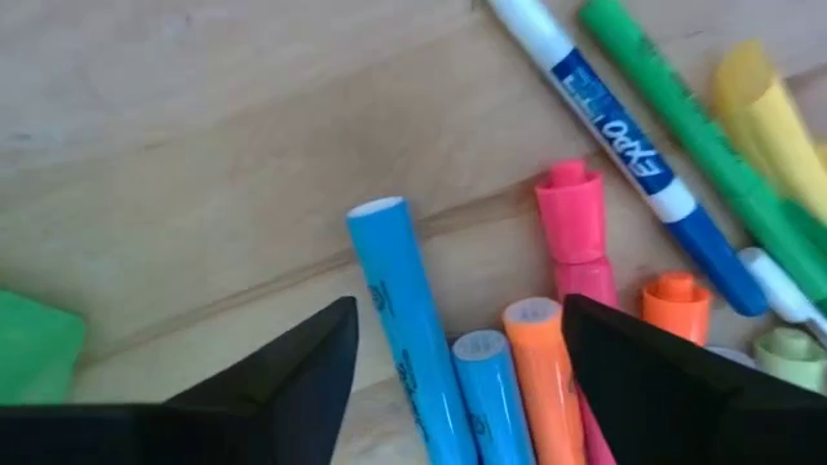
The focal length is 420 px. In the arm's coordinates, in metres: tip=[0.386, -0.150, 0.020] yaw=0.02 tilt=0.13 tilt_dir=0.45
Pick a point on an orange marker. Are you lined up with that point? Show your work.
Orange marker: at (676, 299)
Where the gripper would land: (441, 277)
Error right in the picture ≈ 0.076 m
Error up in the picture ≈ -0.008 m
Picture right, in the arm's axes = (cos(yaw), sin(yaw)) = (cos(0.02), sin(0.02)) = (1.000, 0.020)
Picture up, in the arm's axes = (-sin(yaw), cos(yaw)) = (-0.020, 1.000)
Move = error right × picture right + error up × picture up = 0.076 × (1.000, 0.020) + (-0.008) × (-0.020, 1.000) = (0.076, -0.006) m
Goal = tip + move = (0.386, -0.150) + (0.076, -0.006) = (0.462, -0.156) m
Length of the move = √(0.076² + (-0.006)²) = 0.076 m
Lined up (within 0.02 m)? 0.076 ≥ 0.02, so no
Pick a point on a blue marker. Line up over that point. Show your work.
Blue marker: at (530, 21)
Where the gripper would land: (441, 277)
Error right in the picture ≈ 0.023 m
Error up in the picture ≈ 0.073 m
Picture right, in the arm's axes = (cos(yaw), sin(yaw)) = (cos(0.02), sin(0.02)) = (1.000, 0.020)
Picture up, in the arm's axes = (-sin(yaw), cos(yaw)) = (-0.020, 1.000)
Move = error right × picture right + error up × picture up = 0.023 × (1.000, 0.020) + 0.073 × (-0.020, 1.000) = (0.022, 0.073) m
Goal = tip + move = (0.386, -0.150) + (0.022, 0.073) = (0.408, -0.077) m
Length of the move = √(0.022² + 0.073²) = 0.076 m
Lined up before the move (within 0.02 m)? 0.076 ≥ 0.02, so no
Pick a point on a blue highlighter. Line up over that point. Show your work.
Blue highlighter: at (483, 362)
Where the gripper would land: (441, 277)
Error right in the picture ≈ 0.011 m
Error up in the picture ≈ -0.020 m
Picture right, in the arm's axes = (cos(yaw), sin(yaw)) = (cos(0.02), sin(0.02)) = (1.000, 0.020)
Picture up, in the arm's axes = (-sin(yaw), cos(yaw)) = (-0.020, 1.000)
Move = error right × picture right + error up × picture up = 0.011 × (1.000, 0.020) + (-0.020) × (-0.020, 1.000) = (0.011, -0.020) m
Goal = tip + move = (0.386, -0.150) + (0.011, -0.020) = (0.397, -0.170) m
Length of the move = √(0.011² + (-0.020)²) = 0.023 m
Lined up before the move (within 0.02 m)? 0.023 ≥ 0.02, so no
